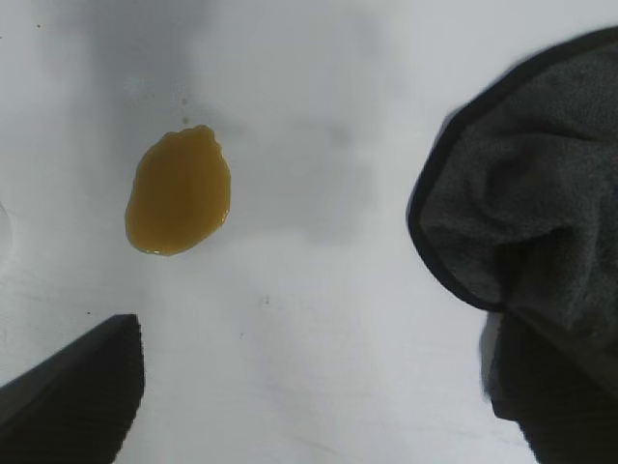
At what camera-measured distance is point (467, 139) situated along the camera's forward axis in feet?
0.771

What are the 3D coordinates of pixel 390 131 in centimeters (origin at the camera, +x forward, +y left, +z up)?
(25.0, -4.0, 4.5)

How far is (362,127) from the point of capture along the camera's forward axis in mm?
253

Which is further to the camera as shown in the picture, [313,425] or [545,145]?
[313,425]

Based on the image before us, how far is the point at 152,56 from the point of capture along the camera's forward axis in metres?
0.271

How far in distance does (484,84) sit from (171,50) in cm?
16.3

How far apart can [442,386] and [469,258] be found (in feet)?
0.228

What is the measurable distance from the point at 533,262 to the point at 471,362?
65 millimetres

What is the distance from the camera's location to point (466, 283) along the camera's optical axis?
242 millimetres

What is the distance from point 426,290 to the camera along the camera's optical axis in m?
0.255

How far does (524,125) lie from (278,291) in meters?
0.148

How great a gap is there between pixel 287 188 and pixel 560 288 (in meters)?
0.136

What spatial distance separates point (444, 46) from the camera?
0.792ft

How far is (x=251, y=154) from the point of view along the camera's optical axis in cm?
26.5

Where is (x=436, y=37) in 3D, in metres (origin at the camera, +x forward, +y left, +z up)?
(0.242, -0.060, 0.089)

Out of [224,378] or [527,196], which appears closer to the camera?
[527,196]

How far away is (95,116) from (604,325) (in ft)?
0.929

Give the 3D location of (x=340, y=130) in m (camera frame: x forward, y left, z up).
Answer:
(0.255, -0.015, 0.047)

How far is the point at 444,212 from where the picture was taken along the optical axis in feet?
0.780

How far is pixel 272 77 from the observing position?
0.853ft

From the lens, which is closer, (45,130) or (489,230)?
(489,230)
